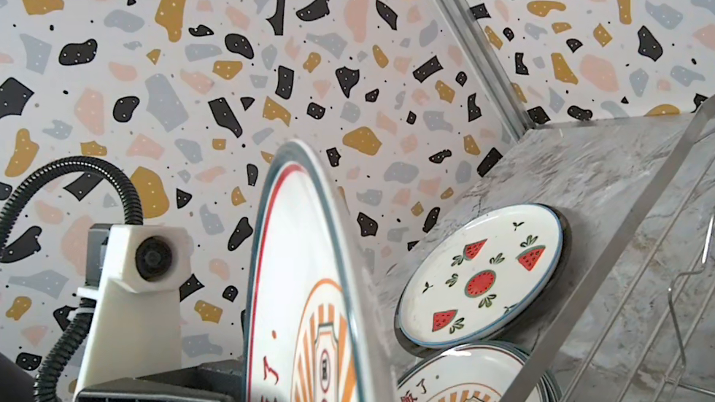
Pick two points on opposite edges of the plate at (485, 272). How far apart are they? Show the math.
Actual size ≈ 20.8 cm
Edge pixels: (413, 344), (549, 208)
Size in pixels = √((549 - 413)² + (344 - 208)²) = 192 px
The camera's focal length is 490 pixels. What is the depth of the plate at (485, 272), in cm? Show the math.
Depth = focal length × actual size / size in pixels = 490 × 20.8 / 192 = 53.1 cm
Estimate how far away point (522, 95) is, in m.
0.86
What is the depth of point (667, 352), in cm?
36.6
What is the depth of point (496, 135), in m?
0.89
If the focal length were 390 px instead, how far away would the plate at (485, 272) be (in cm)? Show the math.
Depth = focal length × actual size / size in pixels = 390 × 20.8 / 192 = 42.2 cm
